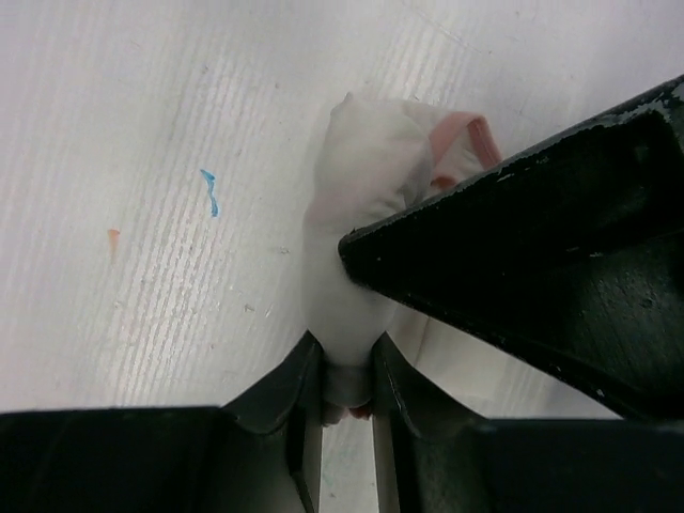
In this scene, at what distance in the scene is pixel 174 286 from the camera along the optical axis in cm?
14.8

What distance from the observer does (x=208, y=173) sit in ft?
0.475

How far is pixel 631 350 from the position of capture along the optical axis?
0.091 meters

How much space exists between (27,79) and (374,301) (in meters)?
0.132

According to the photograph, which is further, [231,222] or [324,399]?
[231,222]

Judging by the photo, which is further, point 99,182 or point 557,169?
point 99,182

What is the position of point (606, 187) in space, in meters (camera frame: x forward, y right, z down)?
(0.084, 0.052, -0.015)

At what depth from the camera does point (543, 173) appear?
0.291 ft

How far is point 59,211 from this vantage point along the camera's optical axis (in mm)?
140

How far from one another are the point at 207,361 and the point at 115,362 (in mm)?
32

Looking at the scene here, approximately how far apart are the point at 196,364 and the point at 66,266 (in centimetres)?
5.5

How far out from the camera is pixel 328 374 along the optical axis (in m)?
0.124

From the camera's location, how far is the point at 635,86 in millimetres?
160

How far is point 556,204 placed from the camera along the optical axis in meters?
0.090

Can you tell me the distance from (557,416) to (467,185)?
125 mm

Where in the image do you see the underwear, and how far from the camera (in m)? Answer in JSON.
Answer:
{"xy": [362, 182], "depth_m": 0.119}

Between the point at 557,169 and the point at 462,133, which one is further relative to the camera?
the point at 462,133

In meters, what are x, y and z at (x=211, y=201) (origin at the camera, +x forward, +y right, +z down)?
(0.146, -0.049, -0.022)
